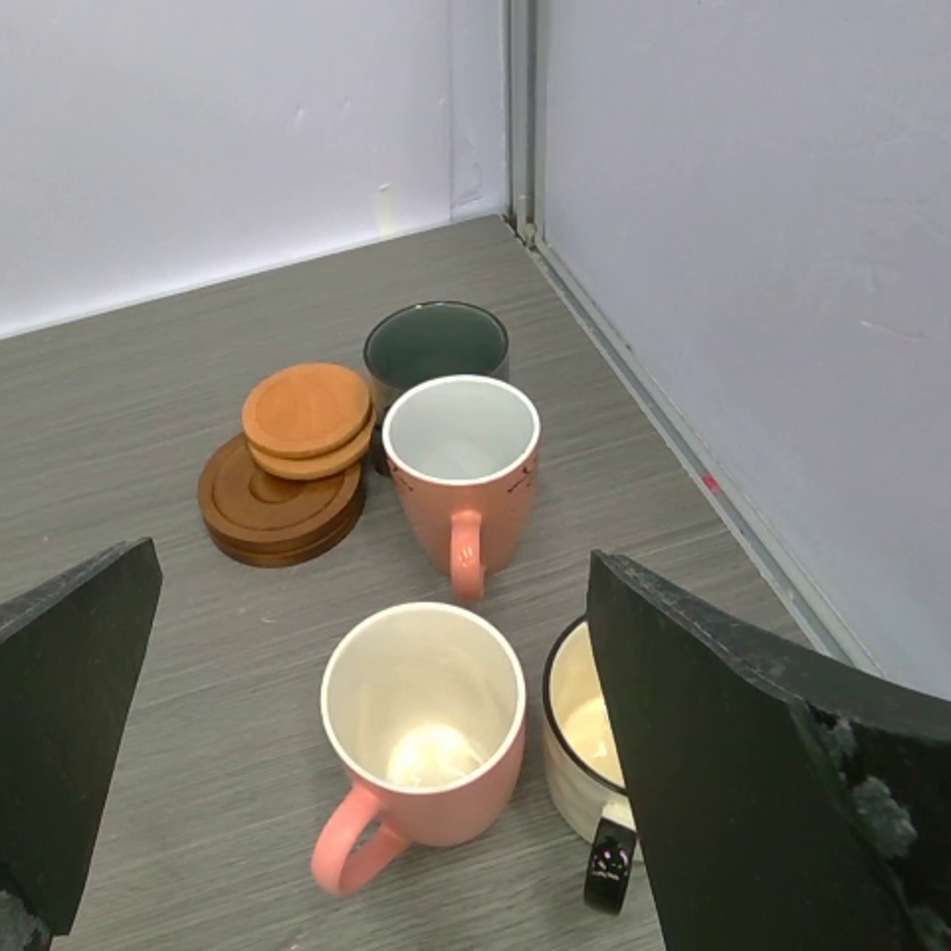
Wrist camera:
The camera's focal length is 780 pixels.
> Would denying that the pink mug at pixel column 424, row 682 is to the left of the beige mug at pixel column 573, row 781 be a mistake?
yes
> Suppose the beige mug at pixel column 573, row 781 and the pink mug at pixel column 424, row 682 swapped positions. From the camera's view, which side of the pink mug at pixel column 424, row 682 would the beige mug at pixel column 573, row 781 sit on, right or left?
left
